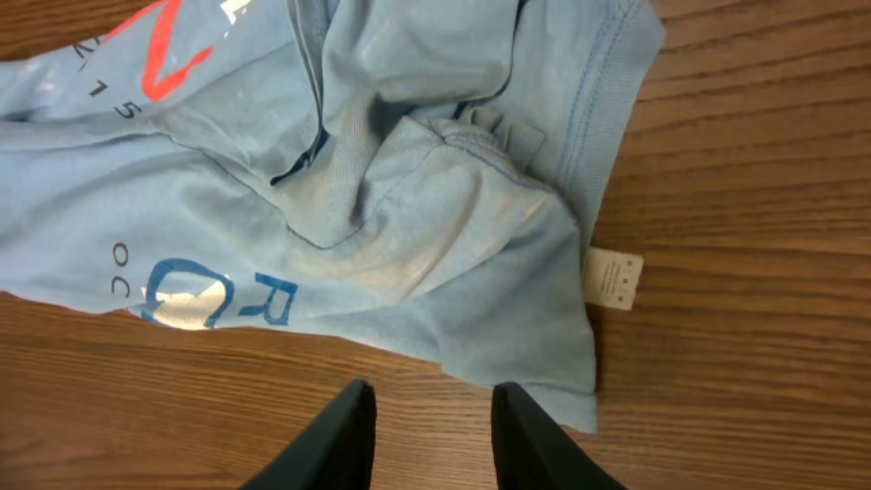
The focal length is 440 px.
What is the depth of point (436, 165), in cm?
18.0
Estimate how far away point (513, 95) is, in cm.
19.3
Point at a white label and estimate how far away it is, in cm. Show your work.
Position in the image: (613, 272)
Edge pixels: (604, 306), (617, 252)
Size in the image = sqrt((617 - 604)^2 + (306 - 252)^2) = 56 px
Real size ≈ 2.6 cm
Depth = focal length * real size / size in the image = 440 * 2.6 / 56 = 20.4 cm
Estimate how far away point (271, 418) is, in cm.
27.9
